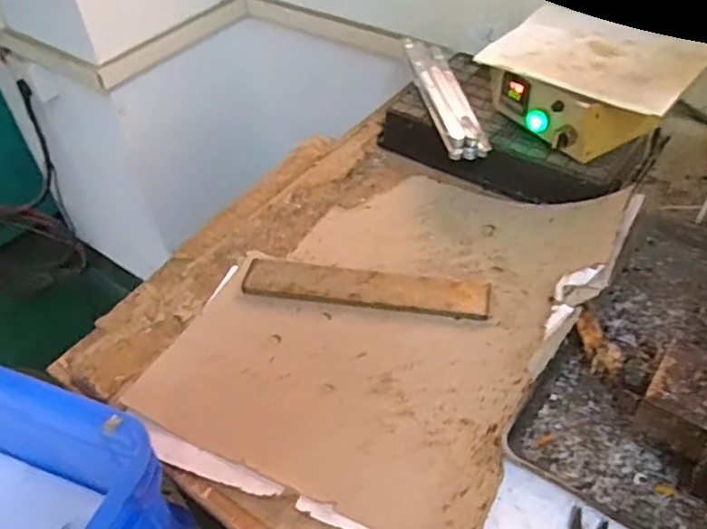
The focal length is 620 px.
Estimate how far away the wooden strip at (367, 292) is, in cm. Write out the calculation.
Edges: (244, 274), (490, 301)
Real span ~ 30.0 cm
Span in pixels = sqrt((490 - 244)**2 + (301 - 274)**2) = 247 px
Distance = focal length * real span / span in pixels = 620 * 30.0 / 247 = 75.3 cm
